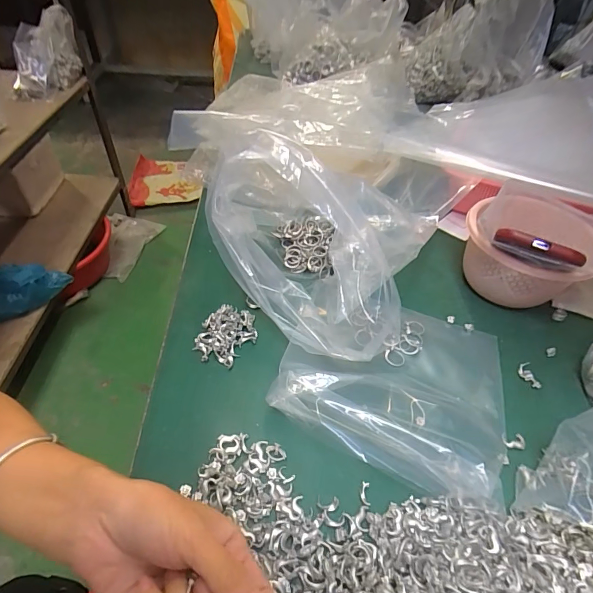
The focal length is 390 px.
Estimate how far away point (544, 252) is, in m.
0.39
